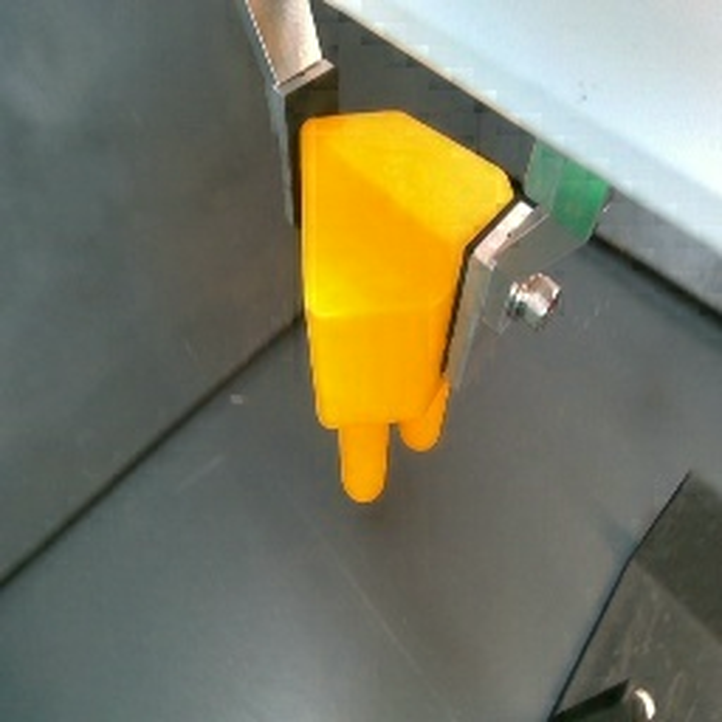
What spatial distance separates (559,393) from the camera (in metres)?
0.263

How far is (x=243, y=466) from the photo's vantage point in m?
0.248

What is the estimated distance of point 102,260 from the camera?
0.765 feet

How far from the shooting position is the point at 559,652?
7.84 inches

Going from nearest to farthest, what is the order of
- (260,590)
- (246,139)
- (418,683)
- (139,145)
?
(418,683)
(260,590)
(139,145)
(246,139)

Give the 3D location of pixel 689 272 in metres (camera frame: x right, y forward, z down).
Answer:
(0.220, 0.286, -0.045)

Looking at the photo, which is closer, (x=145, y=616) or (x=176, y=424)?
(x=145, y=616)

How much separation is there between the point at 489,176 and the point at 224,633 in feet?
0.617

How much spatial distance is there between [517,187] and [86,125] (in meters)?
0.294

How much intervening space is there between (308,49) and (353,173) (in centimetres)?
3.7

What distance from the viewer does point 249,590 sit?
0.713ft

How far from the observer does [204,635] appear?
8.21 inches

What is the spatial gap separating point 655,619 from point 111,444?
0.904 feet

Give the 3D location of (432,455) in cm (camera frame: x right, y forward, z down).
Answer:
(4.5, 24.7, 3.8)

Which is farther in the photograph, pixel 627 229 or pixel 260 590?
pixel 627 229

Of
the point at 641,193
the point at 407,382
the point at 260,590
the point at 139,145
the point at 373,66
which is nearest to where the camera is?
the point at 641,193

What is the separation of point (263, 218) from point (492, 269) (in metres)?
0.201

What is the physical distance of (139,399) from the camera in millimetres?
243

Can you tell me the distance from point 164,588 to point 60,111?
188 mm

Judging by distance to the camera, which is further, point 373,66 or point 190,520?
point 373,66

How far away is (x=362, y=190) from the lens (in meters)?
0.127

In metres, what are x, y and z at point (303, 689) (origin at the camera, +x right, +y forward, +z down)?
(-0.022, 0.196, 0.109)

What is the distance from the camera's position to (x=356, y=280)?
0.365 feet
